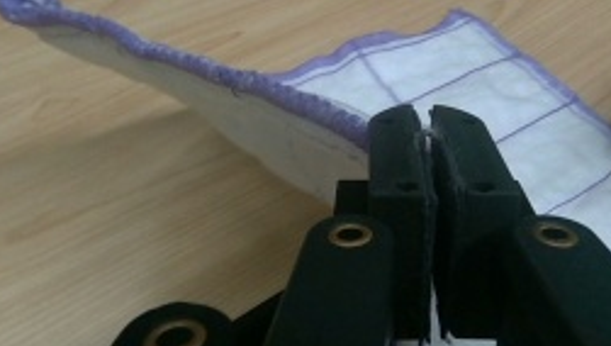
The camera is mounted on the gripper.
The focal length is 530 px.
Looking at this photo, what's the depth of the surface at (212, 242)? That's 0.230 m.
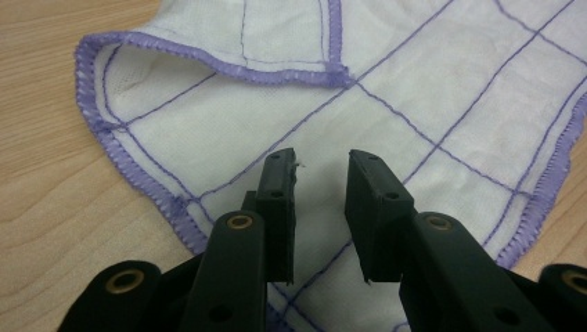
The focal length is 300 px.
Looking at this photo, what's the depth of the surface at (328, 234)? That's 0.108 m.
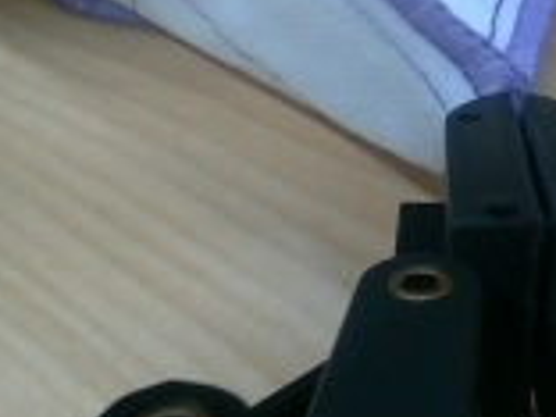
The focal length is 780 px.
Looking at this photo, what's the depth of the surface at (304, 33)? That's 0.166 m.
